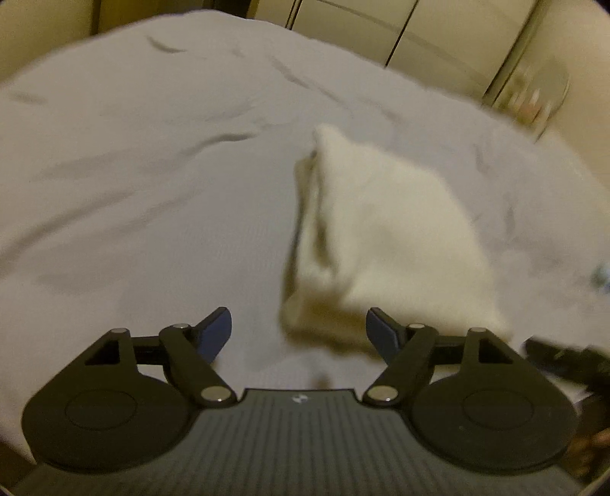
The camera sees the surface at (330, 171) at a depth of 0.239 m.
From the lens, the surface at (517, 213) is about 0.540 m away.
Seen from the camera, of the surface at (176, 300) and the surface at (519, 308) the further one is the surface at (519, 308).
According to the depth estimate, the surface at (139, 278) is 0.183 m from the camera.
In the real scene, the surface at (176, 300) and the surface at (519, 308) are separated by 0.446 m, point to point.
